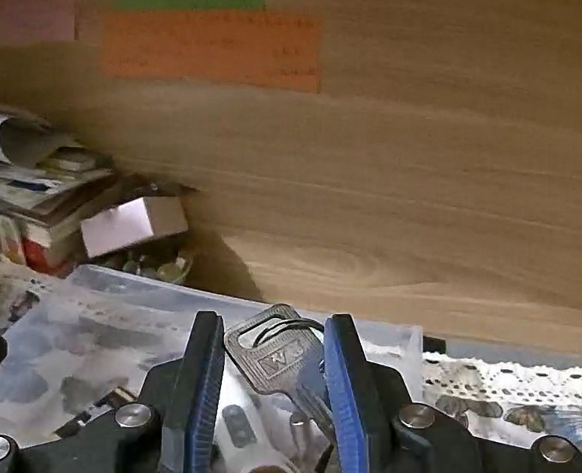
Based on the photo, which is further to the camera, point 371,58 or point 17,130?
point 17,130

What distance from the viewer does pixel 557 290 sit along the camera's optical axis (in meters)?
0.376

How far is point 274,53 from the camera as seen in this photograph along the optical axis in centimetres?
35.4

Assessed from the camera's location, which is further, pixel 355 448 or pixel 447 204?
pixel 447 204

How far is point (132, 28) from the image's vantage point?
369mm

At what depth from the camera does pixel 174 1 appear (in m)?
0.351

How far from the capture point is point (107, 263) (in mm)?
386

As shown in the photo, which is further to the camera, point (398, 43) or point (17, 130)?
point (17, 130)

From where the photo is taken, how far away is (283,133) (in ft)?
1.252

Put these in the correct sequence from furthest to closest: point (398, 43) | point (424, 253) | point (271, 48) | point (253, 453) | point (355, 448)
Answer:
point (424, 253), point (271, 48), point (398, 43), point (253, 453), point (355, 448)

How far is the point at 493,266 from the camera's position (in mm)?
384

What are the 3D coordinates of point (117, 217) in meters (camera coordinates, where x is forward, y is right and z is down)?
(0.372, -0.146, -0.015)

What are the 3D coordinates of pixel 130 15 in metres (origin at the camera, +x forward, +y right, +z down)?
(0.364, -0.143, -0.197)

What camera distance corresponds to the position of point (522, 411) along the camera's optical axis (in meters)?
0.313

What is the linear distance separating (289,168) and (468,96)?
160mm

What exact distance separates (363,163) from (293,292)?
0.145 meters

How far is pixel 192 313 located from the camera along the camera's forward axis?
353 millimetres

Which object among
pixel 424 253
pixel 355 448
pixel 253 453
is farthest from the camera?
pixel 424 253

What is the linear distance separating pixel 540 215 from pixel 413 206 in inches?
4.43

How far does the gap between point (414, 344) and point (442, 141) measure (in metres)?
0.164

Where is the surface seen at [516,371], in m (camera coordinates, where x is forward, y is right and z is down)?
(0.338, 0.185, 0.111)

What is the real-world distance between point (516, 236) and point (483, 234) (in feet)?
0.097

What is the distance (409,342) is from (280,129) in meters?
0.201
